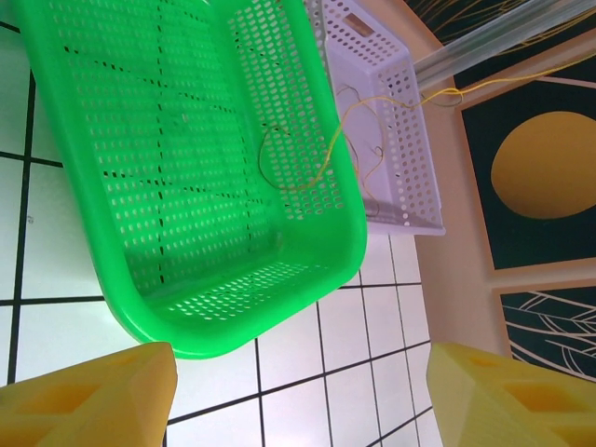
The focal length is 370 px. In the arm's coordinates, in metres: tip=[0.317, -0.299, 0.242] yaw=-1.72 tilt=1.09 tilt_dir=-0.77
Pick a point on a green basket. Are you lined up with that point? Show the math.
Green basket: pixel (141, 187)
Where the gripper would land if lowered vertically: (39, 358)
Offset right in the picture ≈ 0.045 m
Offset up in the picture ≈ 0.137 m
Picture right, in the arm's axes = (cos(yaw), sin(yaw)) = (cos(-1.72), sin(-1.72)) = (-0.149, -0.989)
Picture up, in the arm's axes = (-sin(yaw), cos(yaw)) = (0.989, -0.149)
Move = offset right · picture right + offset up · picture up = 0.045 · (-0.149, -0.989) + 0.137 · (0.989, -0.149) = (0.129, -0.065) m
New position = tip + move = (0.317, -0.299) + (0.129, -0.065) = (0.446, -0.364) m
Length of the move = √(0.129² + (-0.065)²) = 0.144 m
Lined up (within 0.02 m)? 0.144 ≥ 0.02, so no
